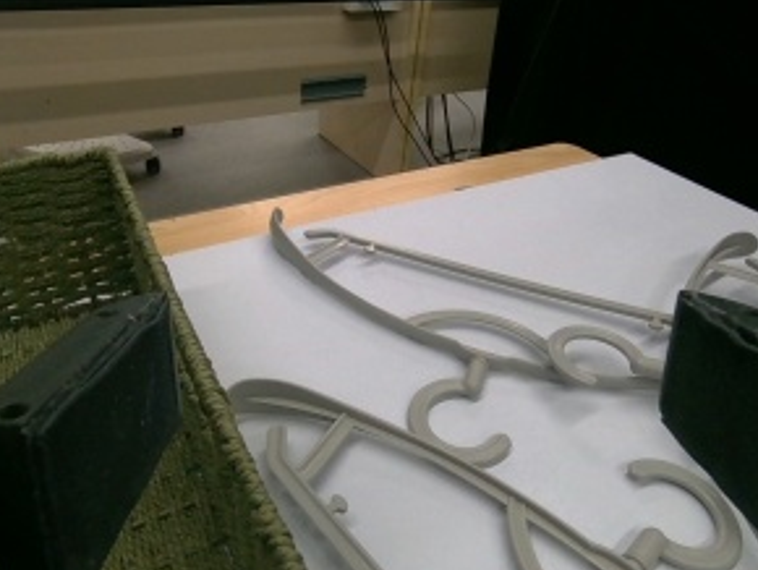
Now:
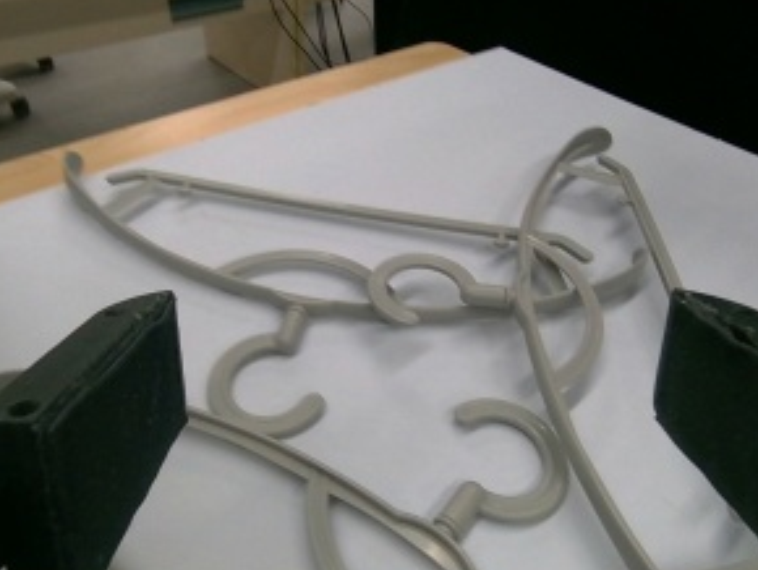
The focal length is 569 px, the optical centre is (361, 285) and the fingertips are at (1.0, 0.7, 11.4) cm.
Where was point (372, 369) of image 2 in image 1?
[549, 421]
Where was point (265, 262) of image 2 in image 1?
[444, 319]
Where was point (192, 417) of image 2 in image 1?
[400, 439]
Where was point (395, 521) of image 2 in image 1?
[588, 551]
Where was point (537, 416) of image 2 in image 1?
[707, 483]
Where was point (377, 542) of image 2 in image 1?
[572, 567]
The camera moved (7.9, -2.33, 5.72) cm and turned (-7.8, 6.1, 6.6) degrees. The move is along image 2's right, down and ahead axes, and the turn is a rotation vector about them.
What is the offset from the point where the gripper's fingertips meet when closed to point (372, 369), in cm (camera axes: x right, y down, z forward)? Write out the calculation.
Same point in image 1: (549, 421)
Lens distortion: small
Corrected for the turn = (549, 421) rotated by (7.8, -6.1, -6.6) degrees = (490, 321)
Shift in x = 490 − 372 = 118 px
Pixels from centre = 490 − 361 = 129 px
Depth = (focal length × move right − pixels from centre × move ahead) / shift = (569 × 7.9 − 129 × 5.72) / 118 = (4495.1 − 737.88) / 118 = 3757.22 / 118 = 31.8 cm
Right of the camera = (x − centre x) × depth / focal length = (372 − 361) × 31.8 / 569 = 0.6 cm
Down from the camera = (y − centre y) × depth / focal length = (369 − 285) × 31.8 / 569 = 4.7 cm
Offset = (right, down, depth) − fingertips = (0.6, 4.7, 31.8) − (1.0, 0.7, 11.4) = (-0.4, 4.0, 20.4) cm
Between the fingers? no
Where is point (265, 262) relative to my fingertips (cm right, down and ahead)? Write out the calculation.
Same point in image 1: (444, 319)
Lens distortion: small
Corrected for the turn = (444, 319) rotated by (7.8, -6.1, -6.6) degrees = (382, 235)
Shift in x = 382 − 265 = 117 px
Pixels from centre = 382 − 361 = 21 px
Depth = (focal length × move right − pixels from centre × move ahead) / shift = (569 × 7.9 − 21 × 5.72) / 117 = (4495.1 − 120.12) / 117 = 4374.98 / 117 = 37.4 cm
Right of the camera = (x − centre x) × depth / focal length = (265 − 361) × 37.4 / 569 = -6.3 cm
Down from the camera = (y − centre y) × depth / focal length = (262 − 285) × 37.4 / 569 = -1.5 cm
Offset = (right, down, depth) − fingertips = (-6.3, -1.5, 37.4) − (1.0, 0.7, 11.4) = (-7.3, -2.2, 26.0) cm
Between the fingers? no
